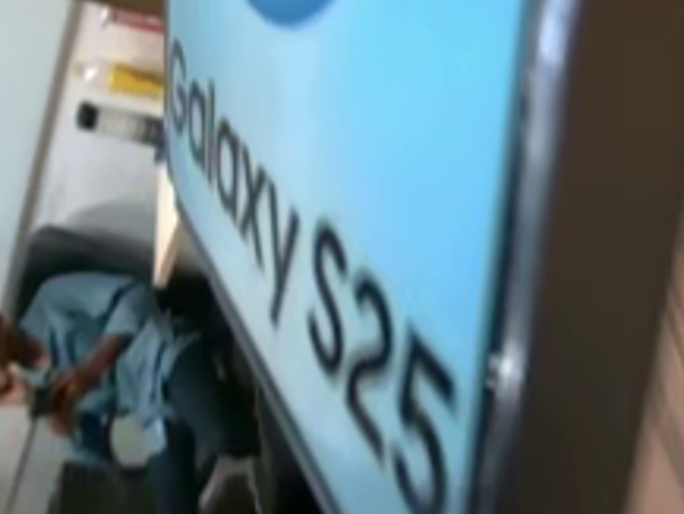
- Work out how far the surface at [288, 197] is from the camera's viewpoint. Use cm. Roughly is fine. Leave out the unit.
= 7
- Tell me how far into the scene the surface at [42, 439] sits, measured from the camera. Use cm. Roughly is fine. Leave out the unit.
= 292
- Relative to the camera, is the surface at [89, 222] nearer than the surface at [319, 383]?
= no
